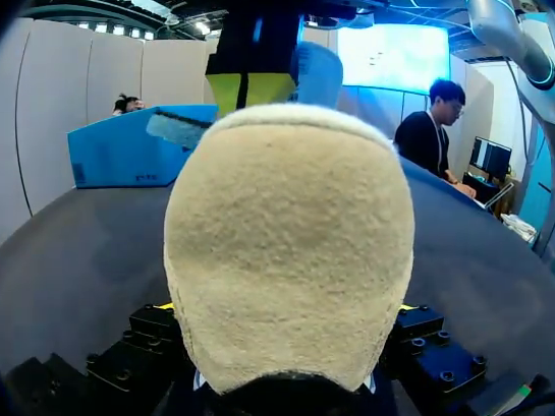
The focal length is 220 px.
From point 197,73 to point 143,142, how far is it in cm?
260.0

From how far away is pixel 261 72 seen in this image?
0.09 metres

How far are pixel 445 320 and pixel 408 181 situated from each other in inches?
15.04

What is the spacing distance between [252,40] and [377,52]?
1.99 meters

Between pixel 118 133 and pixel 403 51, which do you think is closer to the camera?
pixel 118 133

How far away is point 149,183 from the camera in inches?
13.37

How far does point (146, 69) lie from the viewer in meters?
1.74

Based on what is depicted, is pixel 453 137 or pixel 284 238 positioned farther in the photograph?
pixel 453 137

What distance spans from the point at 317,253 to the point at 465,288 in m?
0.20

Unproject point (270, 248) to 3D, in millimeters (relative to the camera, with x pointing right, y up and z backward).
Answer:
(-2, -8, -44)

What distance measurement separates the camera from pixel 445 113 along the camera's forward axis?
2.939 feet

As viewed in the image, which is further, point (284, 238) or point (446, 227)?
point (446, 227)

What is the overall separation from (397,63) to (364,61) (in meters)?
0.32

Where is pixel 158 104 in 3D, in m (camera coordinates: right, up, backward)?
(-1.413, 1.225, -2.042)

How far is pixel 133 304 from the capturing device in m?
0.12

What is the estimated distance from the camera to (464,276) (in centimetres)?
14.7

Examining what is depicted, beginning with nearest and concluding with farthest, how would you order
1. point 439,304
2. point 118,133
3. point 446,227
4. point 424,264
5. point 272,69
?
1. point 272,69
2. point 439,304
3. point 424,264
4. point 446,227
5. point 118,133

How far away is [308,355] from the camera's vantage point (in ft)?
0.14

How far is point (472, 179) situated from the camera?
163.2 centimetres

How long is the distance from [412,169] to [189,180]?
0.65 metres

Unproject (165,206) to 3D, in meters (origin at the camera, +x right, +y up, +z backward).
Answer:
(-0.157, 0.002, -0.273)

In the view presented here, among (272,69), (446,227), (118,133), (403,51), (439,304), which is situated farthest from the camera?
(403,51)

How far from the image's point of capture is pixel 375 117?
6.168 ft
